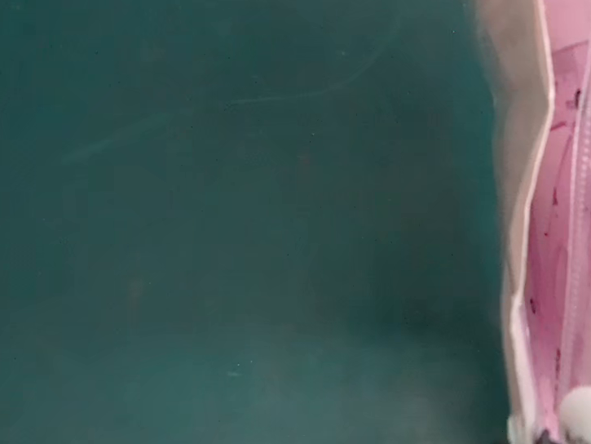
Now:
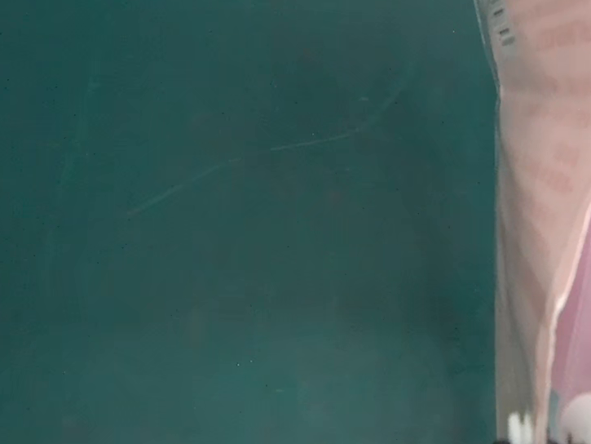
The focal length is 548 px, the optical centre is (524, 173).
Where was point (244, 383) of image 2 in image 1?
[191, 365]
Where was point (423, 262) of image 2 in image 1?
[401, 240]
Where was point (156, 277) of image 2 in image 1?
[88, 240]
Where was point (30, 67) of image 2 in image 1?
out of view
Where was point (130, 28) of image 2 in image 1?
out of view
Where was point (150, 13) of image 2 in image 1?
out of view
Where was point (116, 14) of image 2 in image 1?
out of view
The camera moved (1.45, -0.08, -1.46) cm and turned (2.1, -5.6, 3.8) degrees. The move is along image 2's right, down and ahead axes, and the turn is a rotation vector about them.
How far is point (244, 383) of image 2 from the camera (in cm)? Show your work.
In image 1: (191, 365)
Lens distortion: small, but non-square pixels can throw off triangulation
Depth by eye: about 17.6 cm
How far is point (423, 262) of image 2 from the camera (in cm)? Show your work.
In image 1: (401, 240)
Lens distortion: small
Without the rotation = (401, 240) rotated by (-2.1, 5.6, -3.8) degrees = (461, 265)
Shift in x = 461 - 423 = 38 px
Pixels from centre = 461 - 524 = -63 px
Depth = (focal length * move right - pixels from centre * move ahead) / shift = (548 * 1.45 - (-63) * (-1.46)) / 38 = (794.6 - 91.98) / 38 = 702.62 / 38 = 18.5 cm
